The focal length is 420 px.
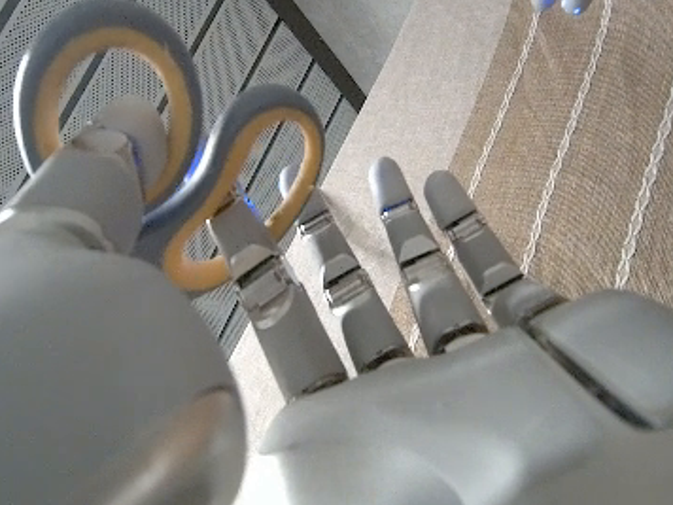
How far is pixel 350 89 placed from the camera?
1765mm

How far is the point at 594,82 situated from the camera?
60.4 centimetres

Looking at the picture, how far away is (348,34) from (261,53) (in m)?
0.314

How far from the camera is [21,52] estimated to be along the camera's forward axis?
38.82 inches

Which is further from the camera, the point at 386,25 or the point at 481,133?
the point at 386,25

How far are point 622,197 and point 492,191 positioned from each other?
0.163 m

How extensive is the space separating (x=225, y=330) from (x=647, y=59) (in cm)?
123.2

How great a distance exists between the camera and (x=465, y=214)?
0.143 metres

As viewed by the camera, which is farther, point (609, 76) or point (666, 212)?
point (609, 76)

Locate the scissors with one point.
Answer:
(176, 140)

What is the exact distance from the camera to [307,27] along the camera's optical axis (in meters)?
1.554

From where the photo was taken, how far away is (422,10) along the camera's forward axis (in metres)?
0.878

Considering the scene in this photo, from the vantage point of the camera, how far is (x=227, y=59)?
1.372 metres

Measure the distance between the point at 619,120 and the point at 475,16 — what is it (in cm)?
35.3

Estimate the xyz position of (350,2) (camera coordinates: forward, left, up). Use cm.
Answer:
(134.5, -4.6, 73.3)

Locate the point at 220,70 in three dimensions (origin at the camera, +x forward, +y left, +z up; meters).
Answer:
(1.365, 0.377, 0.542)

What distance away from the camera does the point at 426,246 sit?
5.48 inches

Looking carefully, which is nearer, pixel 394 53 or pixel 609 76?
pixel 609 76
